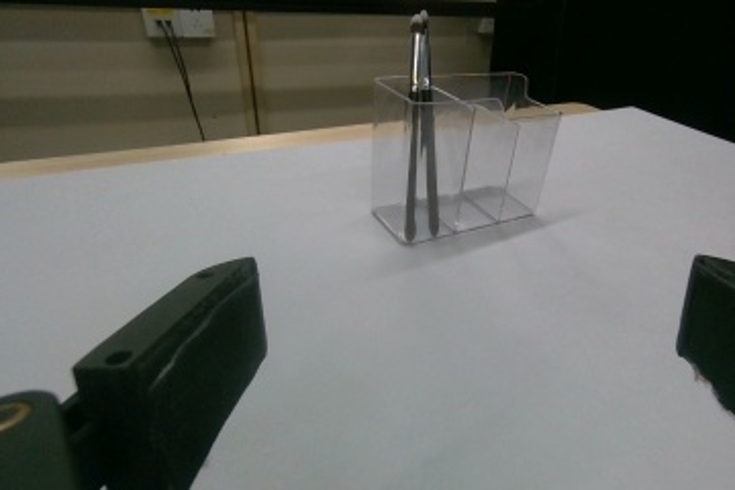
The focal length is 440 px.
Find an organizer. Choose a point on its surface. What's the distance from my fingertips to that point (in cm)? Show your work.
Where the fingertips would meet: at (463, 274), depth ≈ 11.4 cm
Organizer: at (493, 135), depth ≈ 29.5 cm
Forward = object depth - fingertip depth = 29.5 - 11.4 = 18.1 cm
Right of the fingertips ≈ 3.5 cm
Down from the fingertips ≈ -8.0 cm
Distance = √(forward² + right² + down²) = √(18.1² + 3.5² + (-8.0)²) = 20.1 cm
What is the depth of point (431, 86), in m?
0.308
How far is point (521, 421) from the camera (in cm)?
20.1
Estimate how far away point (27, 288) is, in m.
0.242
